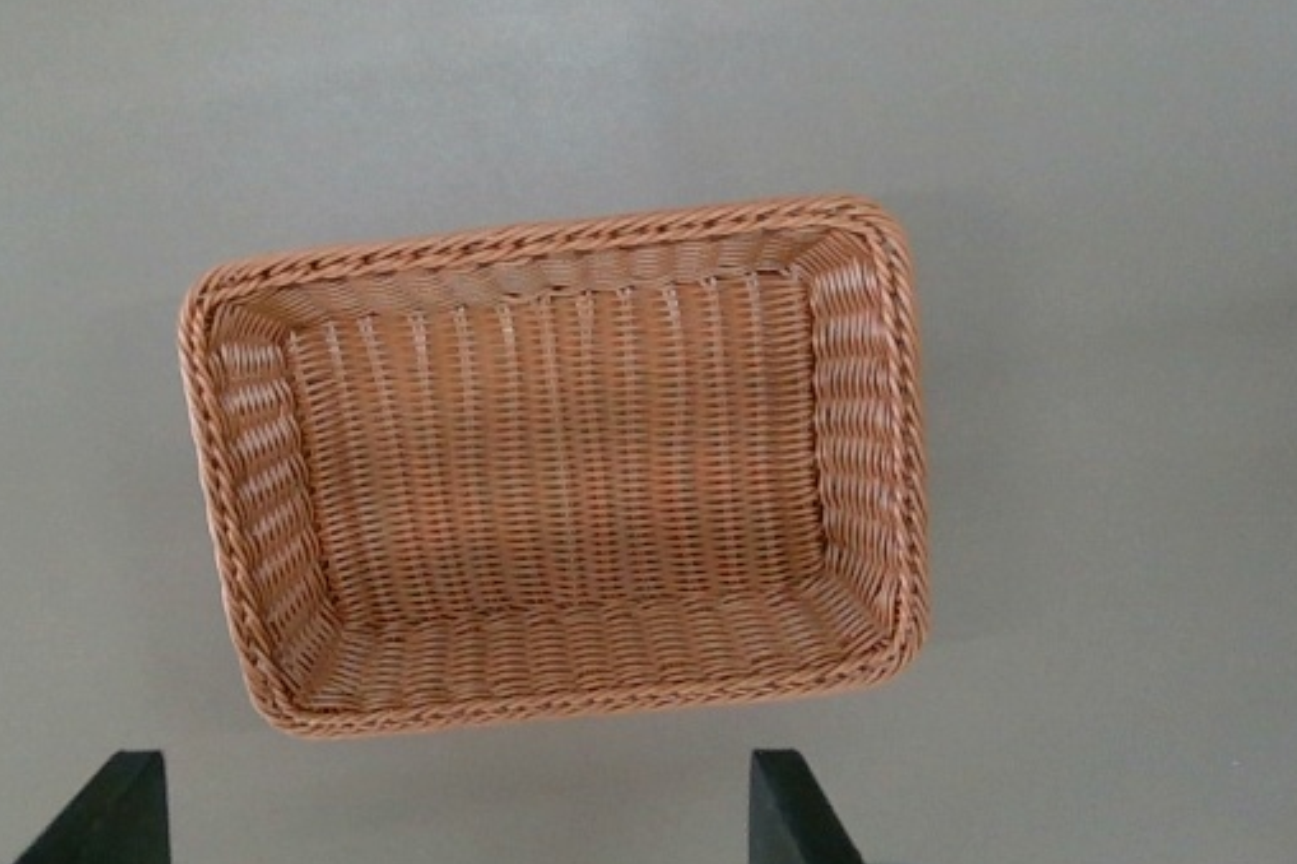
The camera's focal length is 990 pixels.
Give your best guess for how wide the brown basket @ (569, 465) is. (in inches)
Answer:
about 9.4 in
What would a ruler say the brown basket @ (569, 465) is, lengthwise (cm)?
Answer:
about 33.5 cm
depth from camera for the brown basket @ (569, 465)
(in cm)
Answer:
about 52.8 cm
